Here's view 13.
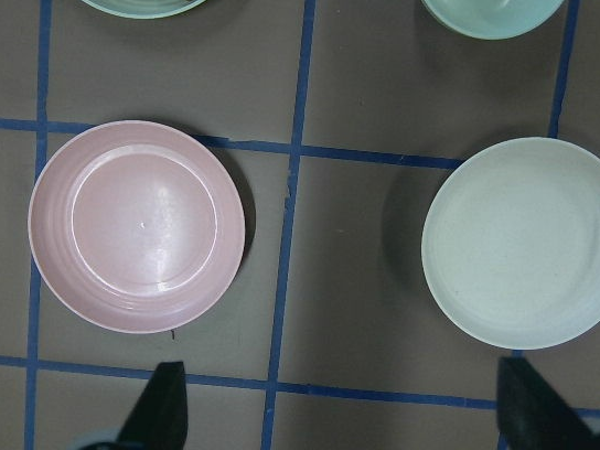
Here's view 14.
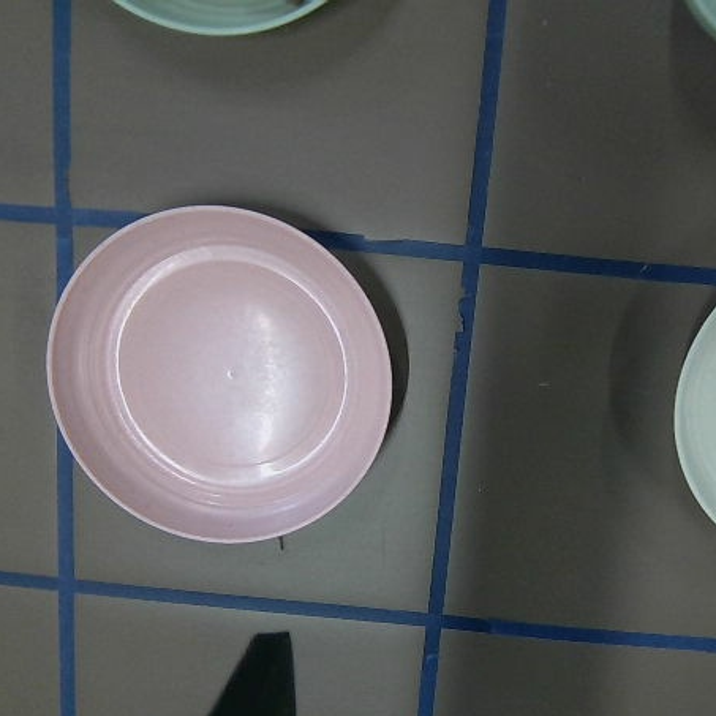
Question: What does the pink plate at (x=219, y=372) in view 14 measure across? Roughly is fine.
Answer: Around 20 cm.

